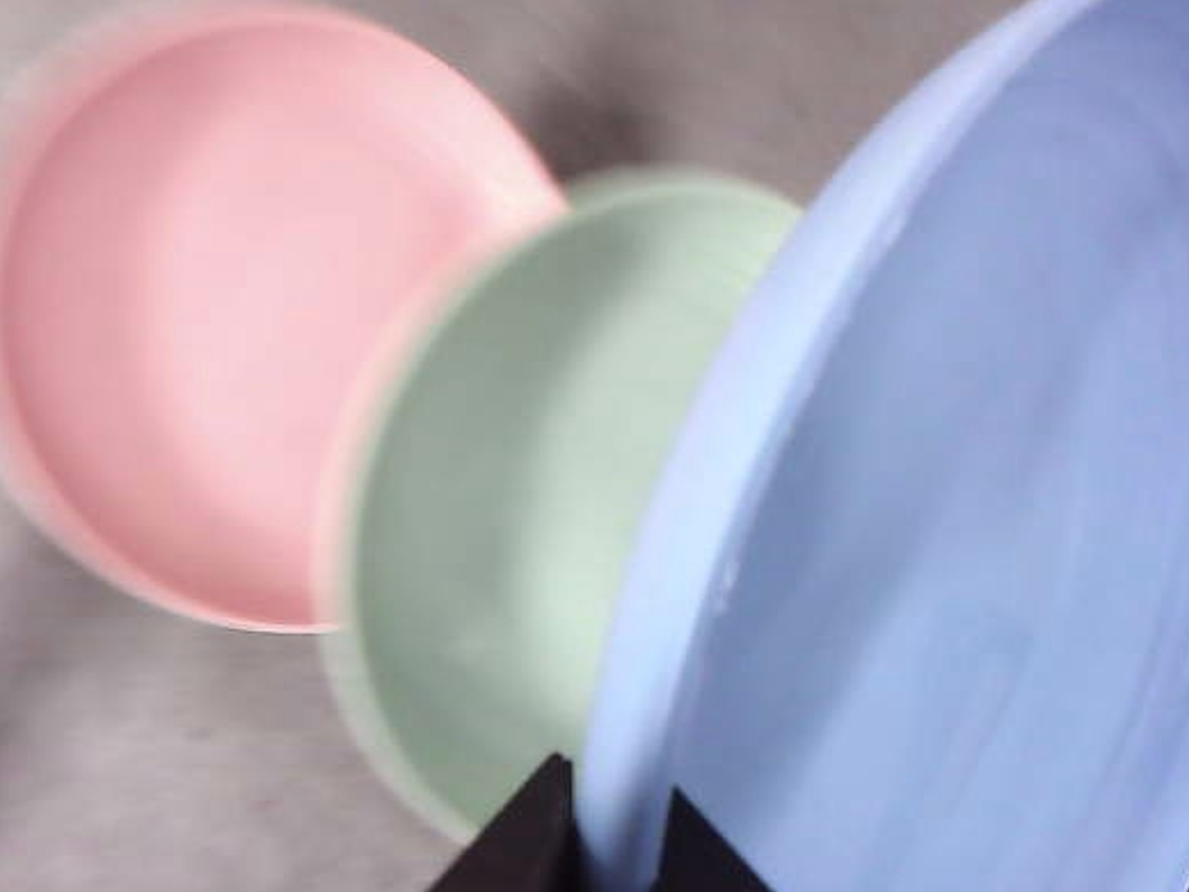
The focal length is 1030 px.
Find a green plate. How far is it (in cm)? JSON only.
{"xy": [527, 428], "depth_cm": 28.5}
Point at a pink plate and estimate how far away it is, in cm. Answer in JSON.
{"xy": [213, 213], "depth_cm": 35.7}
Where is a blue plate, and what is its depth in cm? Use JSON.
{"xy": [966, 577], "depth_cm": 19.0}
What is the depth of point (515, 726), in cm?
30.4
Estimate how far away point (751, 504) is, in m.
0.097
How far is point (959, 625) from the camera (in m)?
0.193
